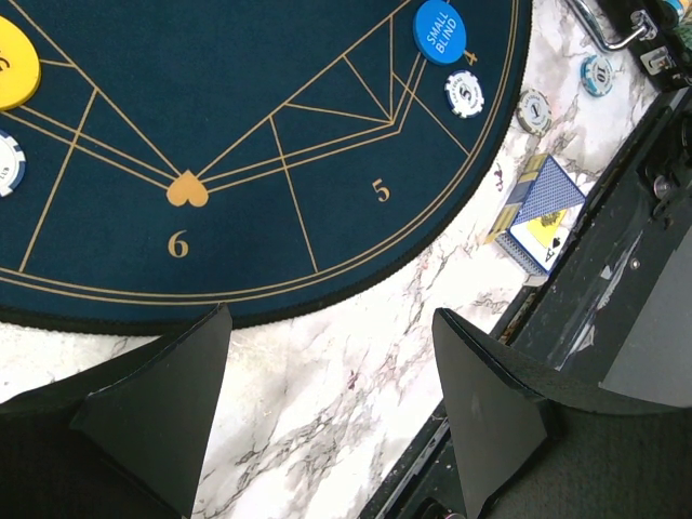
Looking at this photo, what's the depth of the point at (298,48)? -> 29.1 cm
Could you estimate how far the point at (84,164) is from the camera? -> 23.5 cm
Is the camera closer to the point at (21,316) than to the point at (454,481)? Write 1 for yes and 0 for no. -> 1
